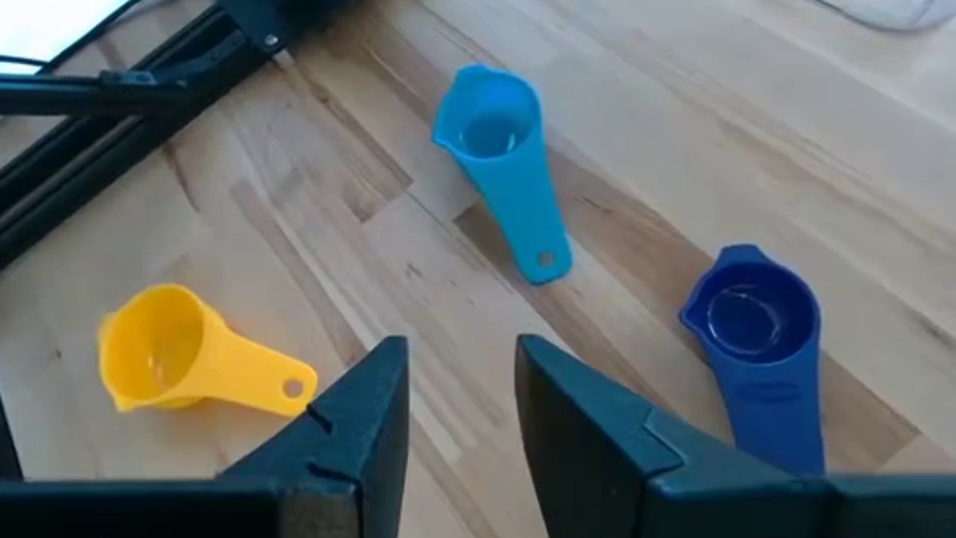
Input: Picture this frame reflected across its vertical center line. On which side of the blue cup @ column 486, row 123, left or right, does the yellow cup @ column 146, row 330 land?
Options: left | right
Output: right
Input: Would it be wrong to deny that the blue cup @ column 486, row 123 is to the right of the yellow cup @ column 146, row 330, from the camera's perspective?
Options: yes | no
Output: yes
